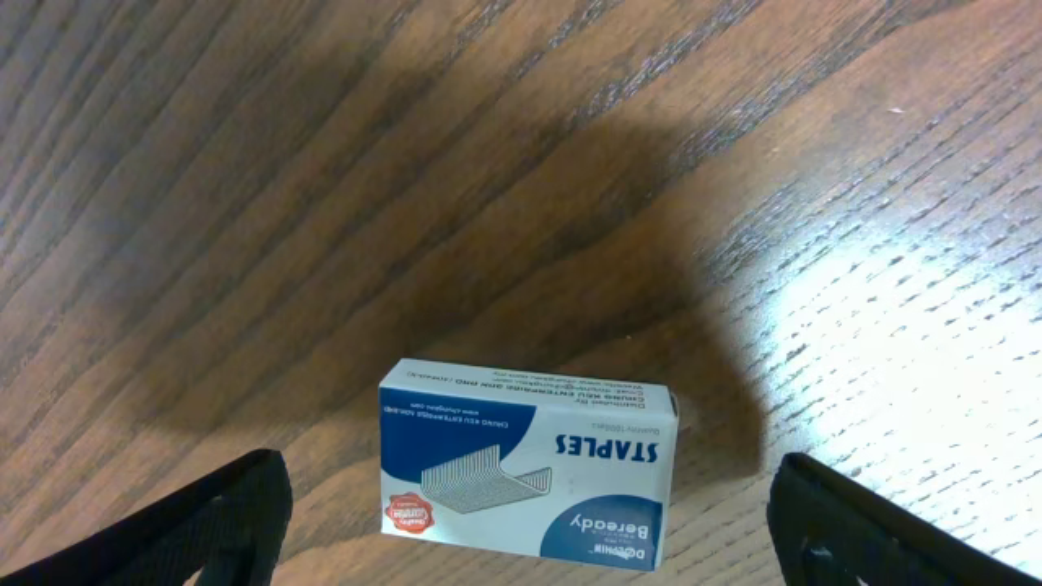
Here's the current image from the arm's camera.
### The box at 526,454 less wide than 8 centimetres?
yes

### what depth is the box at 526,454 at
It's 90 millimetres away.

